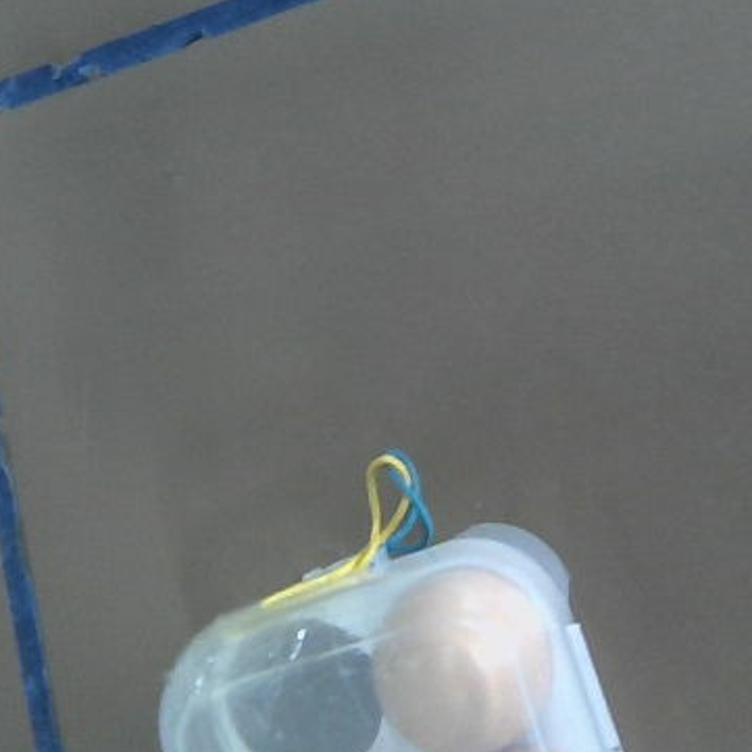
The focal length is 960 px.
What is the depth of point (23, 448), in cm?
30.8
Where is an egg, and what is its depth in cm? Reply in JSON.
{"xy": [463, 665], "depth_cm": 21.4}
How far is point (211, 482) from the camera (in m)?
0.292
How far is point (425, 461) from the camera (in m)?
0.278
